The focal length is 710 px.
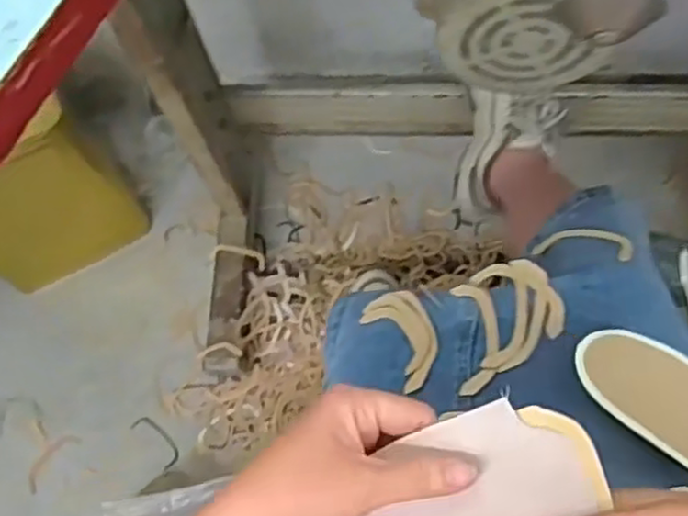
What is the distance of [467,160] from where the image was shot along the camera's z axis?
0.927m

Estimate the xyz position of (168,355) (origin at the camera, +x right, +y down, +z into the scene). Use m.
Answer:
(-0.268, 0.151, 1.100)

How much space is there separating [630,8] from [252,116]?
0.873 m

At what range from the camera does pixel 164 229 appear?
118.6 cm

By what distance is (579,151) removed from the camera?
103.6 centimetres

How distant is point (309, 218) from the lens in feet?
3.847

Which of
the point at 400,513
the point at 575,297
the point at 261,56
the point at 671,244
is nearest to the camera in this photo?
the point at 400,513

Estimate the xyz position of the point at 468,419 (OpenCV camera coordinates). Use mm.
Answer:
(57, 74, 322)

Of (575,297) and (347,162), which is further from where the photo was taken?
(347,162)

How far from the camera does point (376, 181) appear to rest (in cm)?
118.8

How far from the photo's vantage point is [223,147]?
1.118 metres

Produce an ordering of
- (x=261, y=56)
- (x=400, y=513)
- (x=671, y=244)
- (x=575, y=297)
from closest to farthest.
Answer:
(x=400, y=513) < (x=575, y=297) < (x=671, y=244) < (x=261, y=56)

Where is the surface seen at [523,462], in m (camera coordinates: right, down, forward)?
(0.081, 0.092, 0.314)

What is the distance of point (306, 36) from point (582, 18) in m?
0.906

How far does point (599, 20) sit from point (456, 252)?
0.888 meters

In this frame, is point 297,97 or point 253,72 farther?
point 253,72

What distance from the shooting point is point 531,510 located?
0.315 meters

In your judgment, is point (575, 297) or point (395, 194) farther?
point (395, 194)

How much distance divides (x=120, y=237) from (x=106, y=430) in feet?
1.016

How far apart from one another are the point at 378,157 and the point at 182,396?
49.6 cm

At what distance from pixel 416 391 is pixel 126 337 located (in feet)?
2.409

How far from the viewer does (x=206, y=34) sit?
1.065 meters

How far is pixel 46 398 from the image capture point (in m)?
1.087
